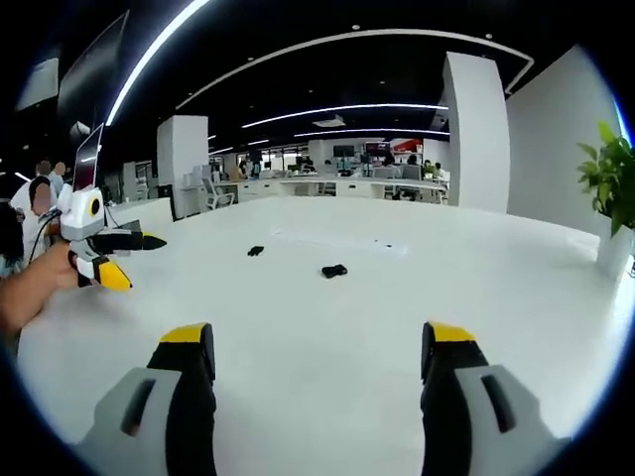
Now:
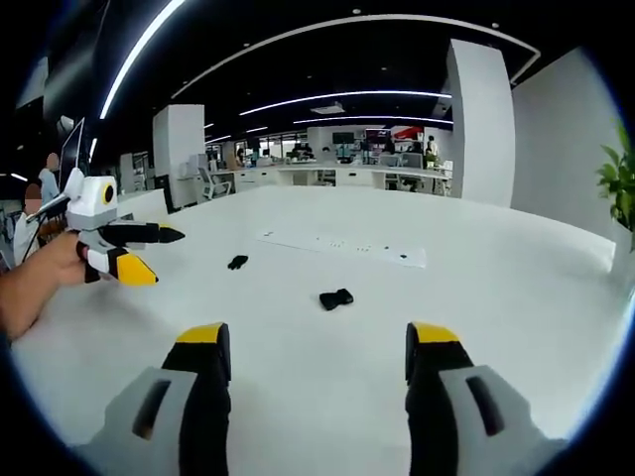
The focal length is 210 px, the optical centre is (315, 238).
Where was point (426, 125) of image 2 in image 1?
[425, 137]
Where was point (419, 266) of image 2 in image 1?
[402, 255]
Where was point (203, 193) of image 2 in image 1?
[207, 204]
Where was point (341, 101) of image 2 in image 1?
[342, 114]
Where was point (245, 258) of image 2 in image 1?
[260, 249]
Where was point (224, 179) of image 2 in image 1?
[228, 191]
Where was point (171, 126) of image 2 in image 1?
[175, 137]
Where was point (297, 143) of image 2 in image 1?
[298, 156]
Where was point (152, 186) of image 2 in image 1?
[155, 196]
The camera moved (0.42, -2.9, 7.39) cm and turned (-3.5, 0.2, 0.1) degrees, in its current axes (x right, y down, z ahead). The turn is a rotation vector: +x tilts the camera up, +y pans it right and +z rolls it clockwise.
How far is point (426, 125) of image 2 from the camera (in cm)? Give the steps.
Same point in image 1: (425, 137)
Lens distortion: too large to triangulate
Depth by eye: about 422.0 cm
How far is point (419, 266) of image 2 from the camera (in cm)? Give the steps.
Same point in image 1: (402, 255)
Lens distortion: too large to triangulate
Depth by eye: about 26.0 cm
